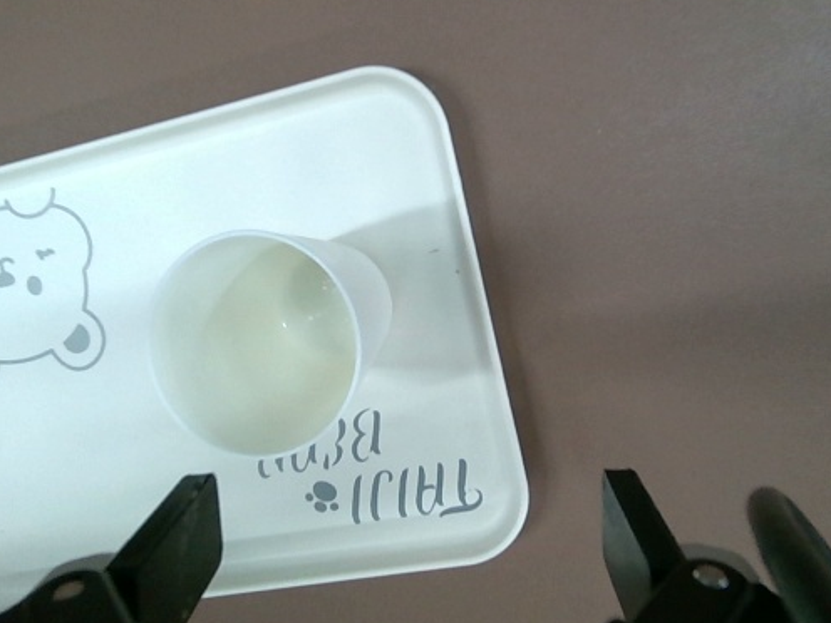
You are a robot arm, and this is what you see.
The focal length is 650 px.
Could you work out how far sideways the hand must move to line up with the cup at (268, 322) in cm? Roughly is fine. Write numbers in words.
left seven centimetres
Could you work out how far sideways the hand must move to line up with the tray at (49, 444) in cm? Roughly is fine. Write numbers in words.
left nineteen centimetres
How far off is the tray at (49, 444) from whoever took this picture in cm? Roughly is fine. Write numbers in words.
thirty-three centimetres
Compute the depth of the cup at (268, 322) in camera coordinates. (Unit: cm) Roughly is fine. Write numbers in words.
twenty-nine centimetres
